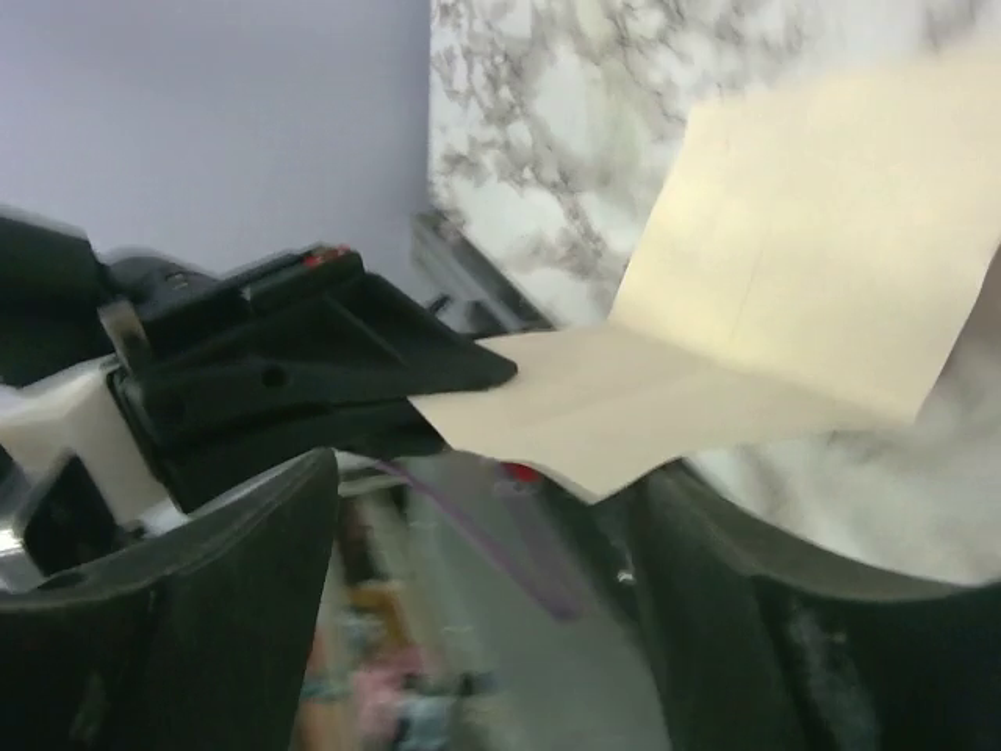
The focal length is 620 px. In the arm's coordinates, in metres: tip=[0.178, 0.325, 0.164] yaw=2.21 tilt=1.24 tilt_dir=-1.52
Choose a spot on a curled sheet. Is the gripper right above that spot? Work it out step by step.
Curled sheet: pixel (801, 288)
Going straight down, the gripper lands at: (693, 419)
Gap right in the picture ≈ -0.032 m (measured parallel to the ground, though from here the point appears right of the landing spot)
Gap up in the picture ≈ 0.026 m
Picture right, in the arm's axes = (cos(yaw), sin(yaw)) = (cos(2.21), sin(2.21)) = (-0.597, 0.803)
Picture up, in the arm's axes = (-sin(yaw), cos(yaw)) = (-0.803, -0.597)
Move = gap right × picture right + gap up × picture up = -0.032 × (-0.597, 0.803) + 0.026 × (-0.803, -0.597) = (-0.002, -0.041) m
Goal = tip + move = (0.178, 0.325) + (-0.002, -0.041) = (0.176, 0.284) m
Distance to move = √((-0.002)² + (-0.041)²) = 0.041 m
Lined up (within 0.02 m)? 0.041 ≥ 0.02, so no
